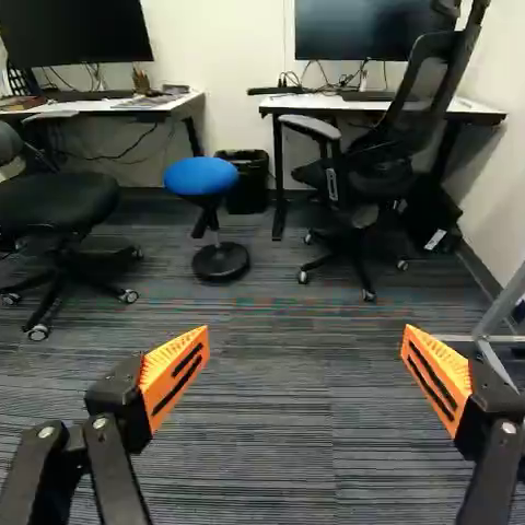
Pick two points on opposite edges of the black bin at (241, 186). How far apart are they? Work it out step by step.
Real size ≈ 46.4 cm
Opposite edges: (241, 150), (241, 213)
Apparent size = 213 - 150 = 63 px
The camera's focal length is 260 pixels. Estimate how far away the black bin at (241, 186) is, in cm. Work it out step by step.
Depth = focal length · real size / apparent size = 260 · 46.4 / 63 = 191.5 cm
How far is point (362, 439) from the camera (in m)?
0.878
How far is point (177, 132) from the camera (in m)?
1.886
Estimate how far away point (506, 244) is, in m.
1.275
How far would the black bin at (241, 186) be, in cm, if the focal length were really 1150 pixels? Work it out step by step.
Depth = focal length · real size / apparent size = 1150 · 46.4 / 63 = 847.0 cm
